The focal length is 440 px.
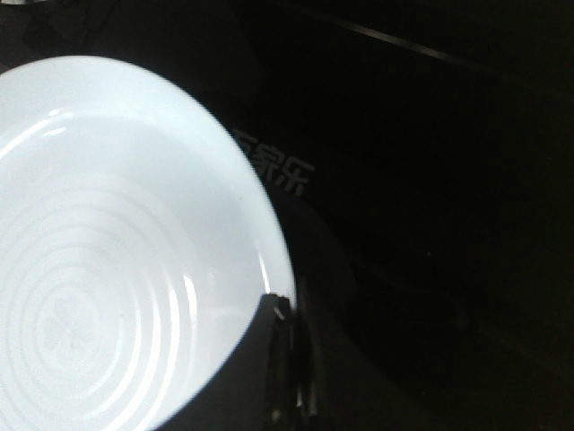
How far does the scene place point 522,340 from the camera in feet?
0.501

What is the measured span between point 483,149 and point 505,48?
1.70 inches

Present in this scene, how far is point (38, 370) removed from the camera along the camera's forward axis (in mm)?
144

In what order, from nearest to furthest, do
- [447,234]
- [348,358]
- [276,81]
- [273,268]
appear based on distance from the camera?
[348,358], [273,268], [447,234], [276,81]

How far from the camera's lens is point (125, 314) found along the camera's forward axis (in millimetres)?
140

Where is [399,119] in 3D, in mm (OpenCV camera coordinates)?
(48, -35, 183)

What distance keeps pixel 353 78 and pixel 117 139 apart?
0.103 metres

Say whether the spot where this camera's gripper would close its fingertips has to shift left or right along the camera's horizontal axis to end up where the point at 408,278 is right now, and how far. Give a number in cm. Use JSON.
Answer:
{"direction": "right", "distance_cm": 4.4}

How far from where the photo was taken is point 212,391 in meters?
0.072

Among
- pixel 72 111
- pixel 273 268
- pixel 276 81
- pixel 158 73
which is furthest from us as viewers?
pixel 158 73

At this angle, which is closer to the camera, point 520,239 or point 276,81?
point 520,239

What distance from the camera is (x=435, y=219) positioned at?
0.559 ft

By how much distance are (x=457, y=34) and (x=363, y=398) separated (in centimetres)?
16.4

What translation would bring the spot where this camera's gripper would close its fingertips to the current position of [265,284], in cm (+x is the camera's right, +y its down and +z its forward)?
(-0.8, -0.9, 1.0)

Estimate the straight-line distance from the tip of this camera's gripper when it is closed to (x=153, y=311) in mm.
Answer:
49

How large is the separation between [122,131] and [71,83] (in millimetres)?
21

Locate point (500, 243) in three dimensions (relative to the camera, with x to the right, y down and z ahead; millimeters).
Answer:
(79, 14, 162)

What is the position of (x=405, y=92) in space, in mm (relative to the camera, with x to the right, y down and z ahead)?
(51, -47, 185)

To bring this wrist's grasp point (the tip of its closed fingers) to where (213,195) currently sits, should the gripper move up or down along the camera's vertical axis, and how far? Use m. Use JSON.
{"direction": "up", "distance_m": 0.035}

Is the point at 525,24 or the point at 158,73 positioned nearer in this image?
the point at 525,24

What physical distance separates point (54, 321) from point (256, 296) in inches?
2.72

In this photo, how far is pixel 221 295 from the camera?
133 millimetres

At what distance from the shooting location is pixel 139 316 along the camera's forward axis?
0.139 m

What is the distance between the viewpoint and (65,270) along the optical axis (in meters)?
0.144

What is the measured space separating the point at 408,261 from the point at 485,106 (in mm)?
68

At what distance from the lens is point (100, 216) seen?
0.472 feet

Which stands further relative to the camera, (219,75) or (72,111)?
(219,75)
